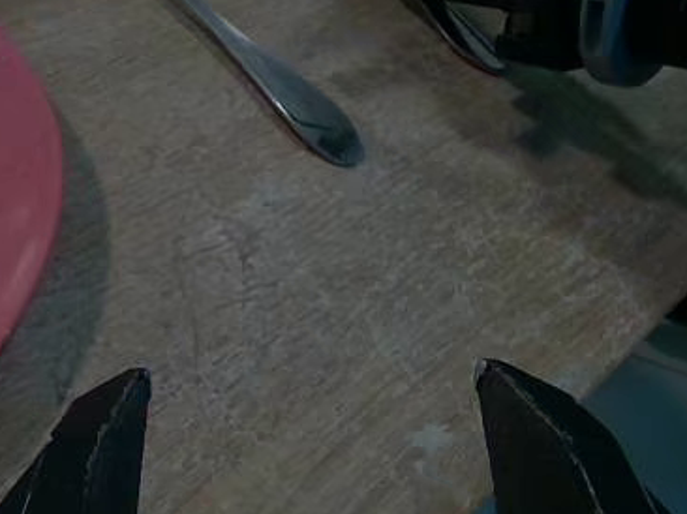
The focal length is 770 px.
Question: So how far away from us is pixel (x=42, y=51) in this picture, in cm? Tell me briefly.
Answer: The depth is 26.2 centimetres.

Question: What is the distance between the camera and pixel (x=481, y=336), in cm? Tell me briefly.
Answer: Estimated at 23.3 centimetres.

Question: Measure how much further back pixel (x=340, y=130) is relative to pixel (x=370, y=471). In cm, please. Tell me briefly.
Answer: 7.3 centimetres behind.

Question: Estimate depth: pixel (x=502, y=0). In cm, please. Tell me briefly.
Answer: Approximately 29.2 centimetres.

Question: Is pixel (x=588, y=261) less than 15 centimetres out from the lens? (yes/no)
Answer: no

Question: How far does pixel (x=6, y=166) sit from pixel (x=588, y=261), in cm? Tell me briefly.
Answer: It's about 18.8 centimetres.

